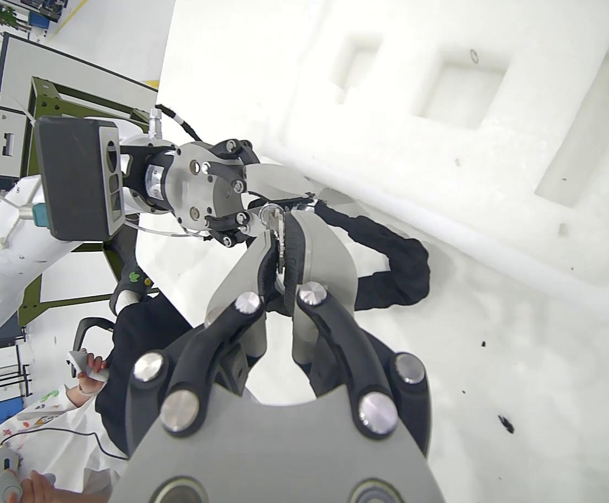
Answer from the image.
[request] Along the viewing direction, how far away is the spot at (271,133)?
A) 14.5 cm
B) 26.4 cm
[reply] B
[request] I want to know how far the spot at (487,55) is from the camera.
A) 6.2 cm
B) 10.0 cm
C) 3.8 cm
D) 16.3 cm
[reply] D
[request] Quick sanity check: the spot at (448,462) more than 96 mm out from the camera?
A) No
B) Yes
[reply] B
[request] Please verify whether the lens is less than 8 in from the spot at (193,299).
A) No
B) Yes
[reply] A
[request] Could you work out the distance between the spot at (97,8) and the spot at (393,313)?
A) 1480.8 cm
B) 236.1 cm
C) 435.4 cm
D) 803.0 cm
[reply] C
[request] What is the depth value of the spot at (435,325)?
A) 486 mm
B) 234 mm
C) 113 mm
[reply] B
